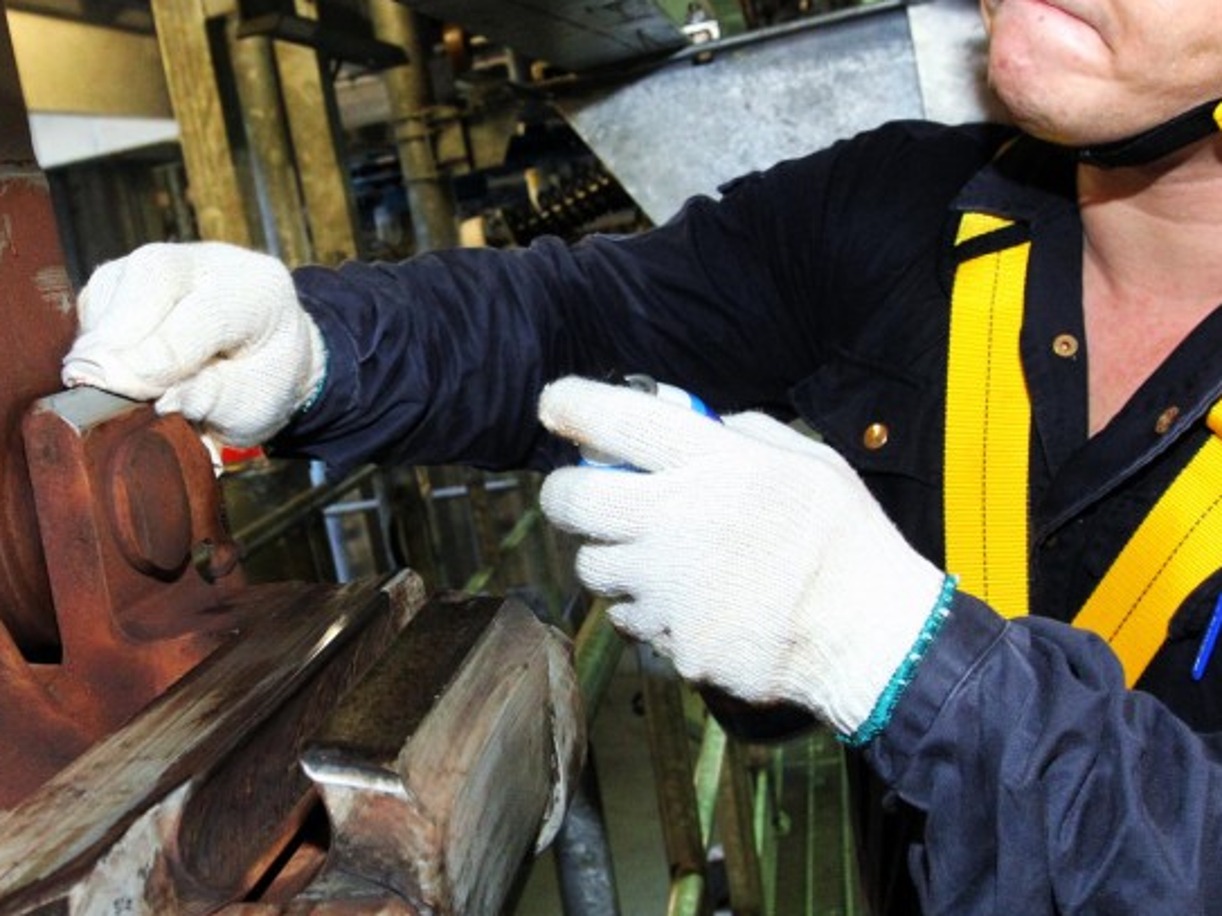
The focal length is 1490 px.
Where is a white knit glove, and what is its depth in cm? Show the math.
Position in the image: (741, 552)
Opposite edges: (538, 410), (905, 667)
Size in the image = √((905 − 538)² + (667 − 410)²) = 448 px
Real size ≈ 15.5 cm
Depth = focal length × real size ÷ size in the image = 1490 × 15.5 ÷ 448 = 51.6 cm
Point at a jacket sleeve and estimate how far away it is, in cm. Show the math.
Position in the image: (620, 309)
Opposite edges: (282, 433), (991, 145)
Size in the image = √((991 − 282)² + (433 − 145)²) = 765 px
Real size ≈ 39.9 cm
Depth = focal length × real size ÷ size in the image = 1490 × 39.9 ÷ 765 = 77.7 cm
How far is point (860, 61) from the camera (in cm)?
88.1
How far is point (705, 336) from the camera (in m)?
0.809
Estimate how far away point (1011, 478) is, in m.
0.663
